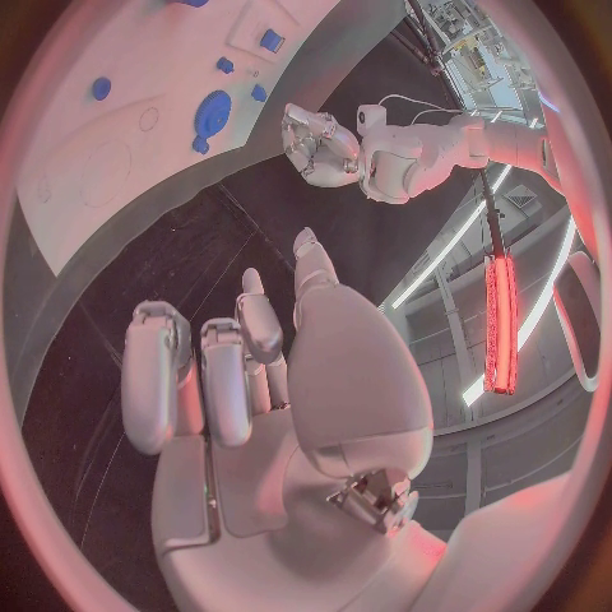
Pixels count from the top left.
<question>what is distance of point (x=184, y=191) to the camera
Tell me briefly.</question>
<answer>The z-distance from the camera to point (x=184, y=191) is 252 millimeters.</answer>
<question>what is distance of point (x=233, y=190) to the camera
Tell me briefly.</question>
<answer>The z-distance from the camera to point (x=233, y=190) is 809 millimeters.</answer>
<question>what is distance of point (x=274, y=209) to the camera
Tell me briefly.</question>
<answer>The z-distance from the camera to point (x=274, y=209) is 924 millimeters.</answer>
